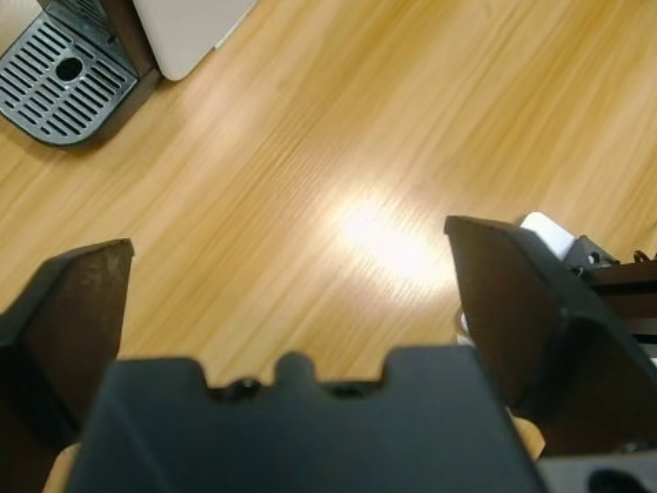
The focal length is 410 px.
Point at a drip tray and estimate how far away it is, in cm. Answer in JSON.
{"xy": [58, 86], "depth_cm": 28.0}
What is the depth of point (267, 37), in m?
0.324
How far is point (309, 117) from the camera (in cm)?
32.0
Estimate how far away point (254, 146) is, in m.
0.314
